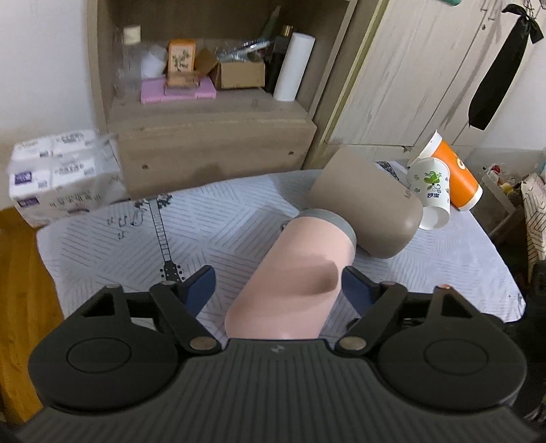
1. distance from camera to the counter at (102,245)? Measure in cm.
Its depth is about 17.4 cm.
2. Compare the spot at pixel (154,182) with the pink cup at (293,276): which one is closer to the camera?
The pink cup at (293,276).
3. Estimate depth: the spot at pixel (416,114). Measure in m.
Its depth is about 0.625 m.
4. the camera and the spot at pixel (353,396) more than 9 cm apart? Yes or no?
No.
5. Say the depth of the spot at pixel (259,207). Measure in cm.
Approximately 24.3 cm.
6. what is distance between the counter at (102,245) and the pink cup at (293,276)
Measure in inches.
My estimate is 6.2 in.
